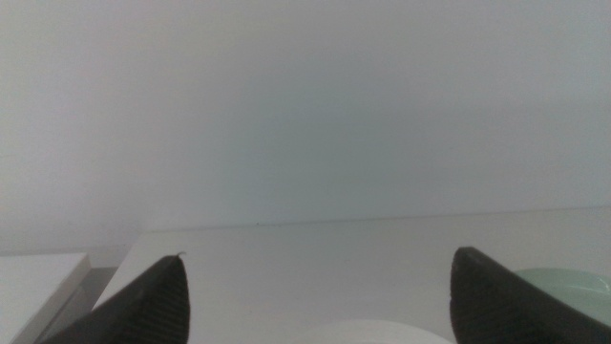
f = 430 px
If I'm looking through this camera, how far away is pixel column 3, row 296 (inches)? Just the number.
20.0
Of the two, pixel column 114, row 15 and pixel column 597, row 207, which one is farther back?
pixel column 597, row 207
Does pixel column 509, row 236 lie beyond 12 inches of the camera? True or false?
true
What's the depth of pixel column 373, row 197 in this frame (inches)? Just the number.
26.1
How far is pixel column 393, row 231 from me, looking through this camera (inches)? Just the number.
25.0
Depth reading at pixel column 387, row 72 (inches)? Just the number.
23.7
